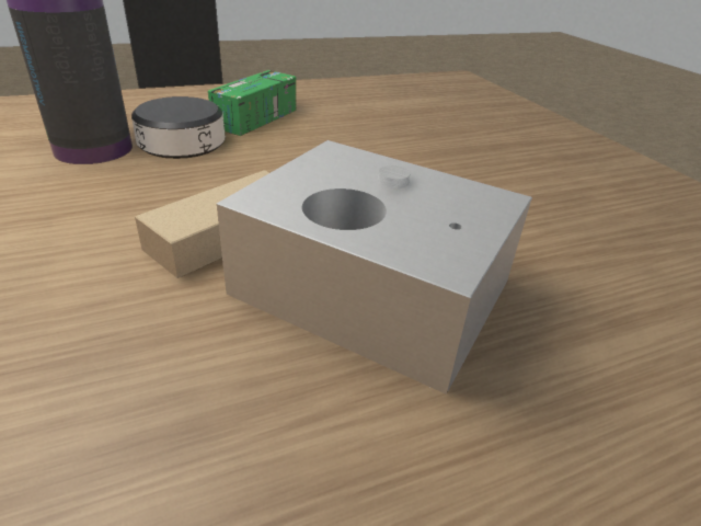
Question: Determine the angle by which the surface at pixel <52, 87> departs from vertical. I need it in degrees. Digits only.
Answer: 0

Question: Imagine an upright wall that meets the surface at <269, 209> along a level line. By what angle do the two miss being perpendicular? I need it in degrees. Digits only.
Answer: 0

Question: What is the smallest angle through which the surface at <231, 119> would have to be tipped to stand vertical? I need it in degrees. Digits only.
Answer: 0

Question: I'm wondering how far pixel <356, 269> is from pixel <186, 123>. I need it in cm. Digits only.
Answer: 29.1

